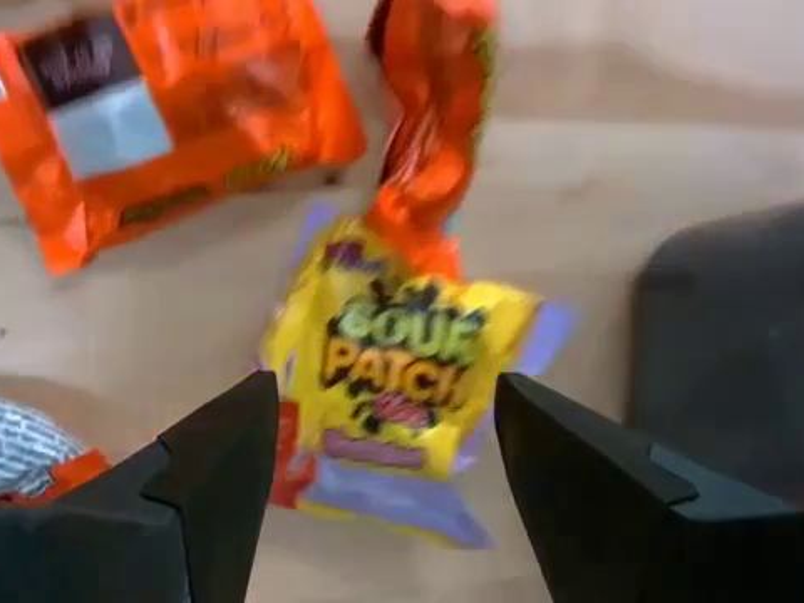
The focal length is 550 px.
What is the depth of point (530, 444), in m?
0.090
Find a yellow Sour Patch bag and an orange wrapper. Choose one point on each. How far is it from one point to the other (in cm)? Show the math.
Yellow Sour Patch bag: at (391, 345), depth ≈ 13.4 cm
Orange wrapper: at (151, 106), depth ≈ 11.9 cm
Offset across the image ≈ 7.6 cm
Depth offset = 13.4 - 11.9 = 1.5 cm
Straight-line distance = √(offset across the image² + depth offset²) = √(7.6² + 1.5²) = 7.7 cm
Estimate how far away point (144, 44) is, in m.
0.116
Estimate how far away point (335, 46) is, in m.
0.143
